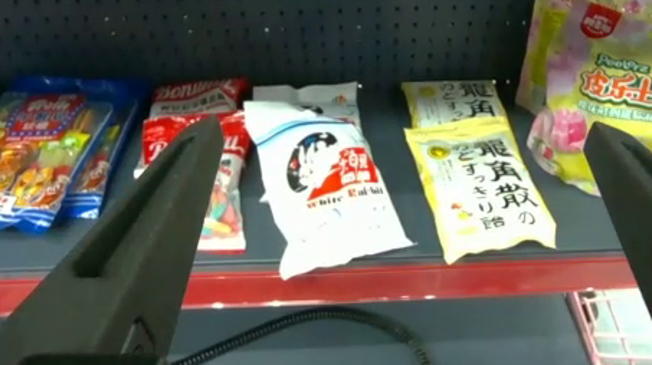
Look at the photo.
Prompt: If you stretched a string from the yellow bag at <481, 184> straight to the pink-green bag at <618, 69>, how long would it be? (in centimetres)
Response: Roughly 17.5 centimetres

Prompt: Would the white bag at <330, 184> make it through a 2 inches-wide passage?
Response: No

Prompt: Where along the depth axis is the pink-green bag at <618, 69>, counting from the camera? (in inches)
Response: Roughly 18.1 inches

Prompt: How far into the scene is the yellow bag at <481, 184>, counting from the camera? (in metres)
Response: Roughly 0.505 metres

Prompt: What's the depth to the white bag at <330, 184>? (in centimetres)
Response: Roughly 47.2 centimetres

